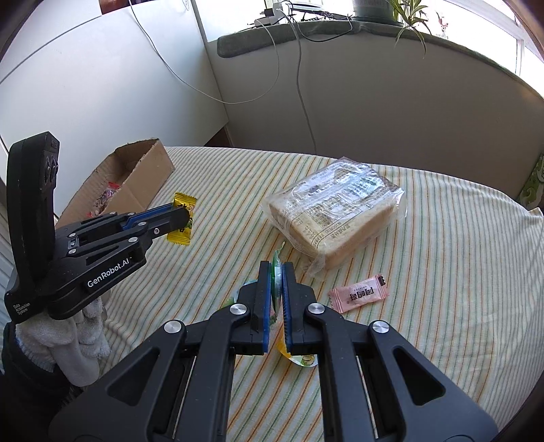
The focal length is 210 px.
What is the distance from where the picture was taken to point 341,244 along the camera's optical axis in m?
0.156

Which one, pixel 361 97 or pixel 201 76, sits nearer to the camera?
pixel 361 97

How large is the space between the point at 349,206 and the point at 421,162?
542 mm

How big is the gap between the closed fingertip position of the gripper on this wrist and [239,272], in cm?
7.2

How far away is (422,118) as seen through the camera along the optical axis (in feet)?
1.359

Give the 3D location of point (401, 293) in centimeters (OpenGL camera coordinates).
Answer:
(10.9, -6.7, -14.5)

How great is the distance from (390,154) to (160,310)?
0.657 metres

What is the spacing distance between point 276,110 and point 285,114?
2.9cm

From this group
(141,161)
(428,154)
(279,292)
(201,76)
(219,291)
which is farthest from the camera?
(201,76)

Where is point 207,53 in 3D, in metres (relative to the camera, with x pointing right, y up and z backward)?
(-0.209, 0.519, -0.501)

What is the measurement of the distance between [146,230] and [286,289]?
0.360 feet

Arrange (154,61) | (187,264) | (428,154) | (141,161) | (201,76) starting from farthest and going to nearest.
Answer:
(201,76)
(428,154)
(154,61)
(141,161)
(187,264)

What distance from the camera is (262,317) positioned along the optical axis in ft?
0.241

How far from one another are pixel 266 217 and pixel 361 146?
0.485 meters

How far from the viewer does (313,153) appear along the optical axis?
66.2 cm

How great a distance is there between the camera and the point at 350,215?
159 mm

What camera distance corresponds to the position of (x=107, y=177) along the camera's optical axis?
1.067 feet

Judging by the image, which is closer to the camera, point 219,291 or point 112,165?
point 219,291

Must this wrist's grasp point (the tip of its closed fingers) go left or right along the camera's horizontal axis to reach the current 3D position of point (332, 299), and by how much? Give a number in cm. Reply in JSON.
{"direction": "right", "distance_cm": 4.8}

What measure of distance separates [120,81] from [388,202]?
1.800ft

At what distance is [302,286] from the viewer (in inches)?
3.76

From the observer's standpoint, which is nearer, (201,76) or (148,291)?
(148,291)

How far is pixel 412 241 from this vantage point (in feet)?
0.561

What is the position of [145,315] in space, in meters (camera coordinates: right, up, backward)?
(-0.131, -0.104, -0.169)

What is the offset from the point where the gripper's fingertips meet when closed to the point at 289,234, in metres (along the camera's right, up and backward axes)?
(0.013, 0.020, -0.046)

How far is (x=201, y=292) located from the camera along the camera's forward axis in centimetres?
18.3

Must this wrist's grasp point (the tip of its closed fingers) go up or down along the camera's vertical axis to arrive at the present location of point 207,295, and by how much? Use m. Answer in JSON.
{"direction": "down", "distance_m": 0.040}
